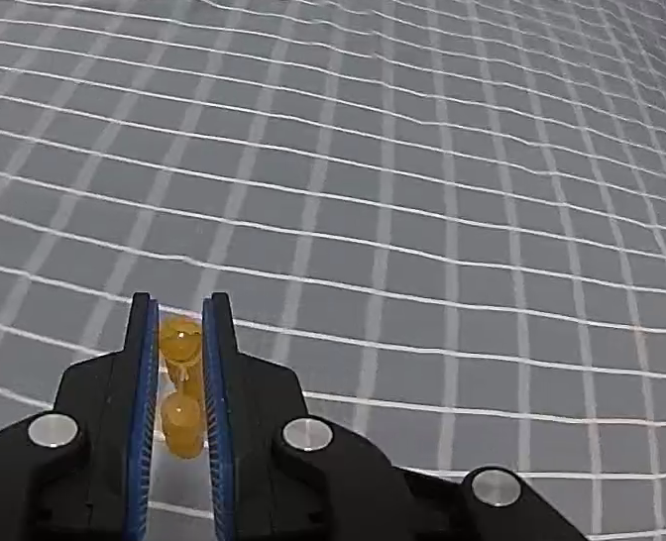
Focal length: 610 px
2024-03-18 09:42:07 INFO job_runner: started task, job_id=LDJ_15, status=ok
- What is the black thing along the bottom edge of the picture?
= It is a gripper with two jaws.
- Quick check: how far is the grey checked bed @ (269, 72) from pixel (12, 60)? Use centimeters. Leave out the unit.
= 21.7
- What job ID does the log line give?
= The job ID is LDJ_15.
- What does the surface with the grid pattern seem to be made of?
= It seems to be made of fabric.
- At what distance from the camera does the grey checked bed @ (269, 72) appear? Use centimeters. Leave out the unit.
= 48.9
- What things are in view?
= A black and blue gripper, amber-coloured translucent item(s), grey checked cloth
